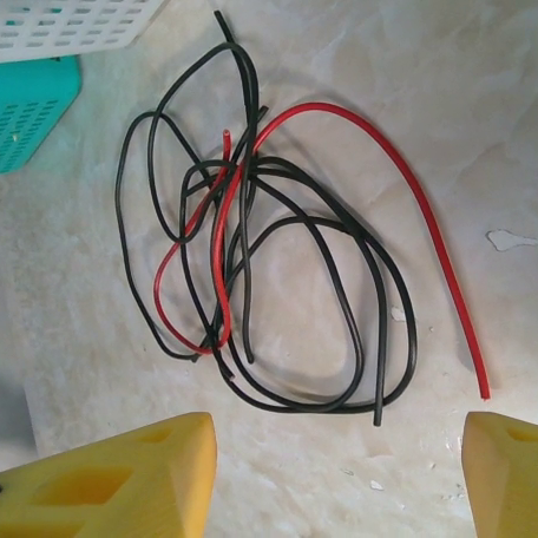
Prompt: in terms of distance from the camera, is the teal basket at (x=12, y=102) farther or closer than the white basket at (x=27, y=15)?
Response: Farther

Prompt: right or left: to end up in the horizontal centre of the frame, which way does the white basket at (x=27, y=15) move?
Response: Right

Prompt: Is the teal basket at (x=12, y=102) farther right than the robot hand?
Response: No

